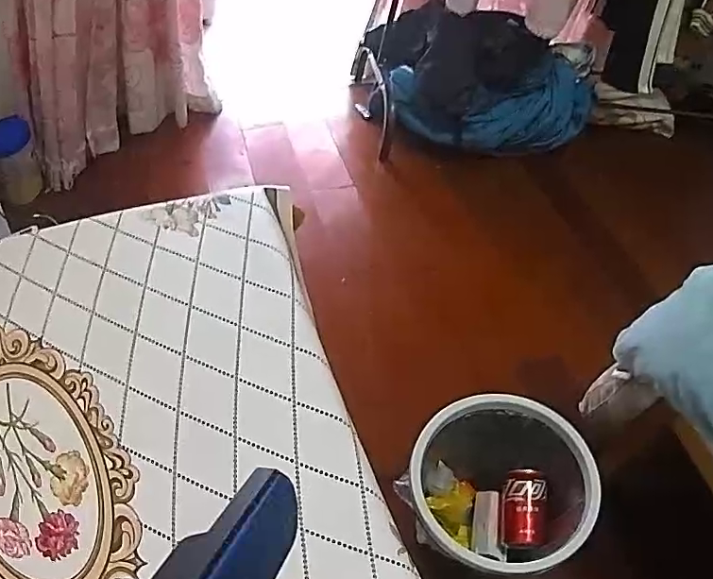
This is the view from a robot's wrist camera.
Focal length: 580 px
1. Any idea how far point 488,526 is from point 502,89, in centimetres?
~109.7 cm
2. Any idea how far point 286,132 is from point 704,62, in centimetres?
~168.4 cm
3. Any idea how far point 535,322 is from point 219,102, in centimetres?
~108.5 cm
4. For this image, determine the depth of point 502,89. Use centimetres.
~141.7 cm
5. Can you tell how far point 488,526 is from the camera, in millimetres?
~775 mm
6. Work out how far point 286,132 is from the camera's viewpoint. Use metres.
~1.582 m
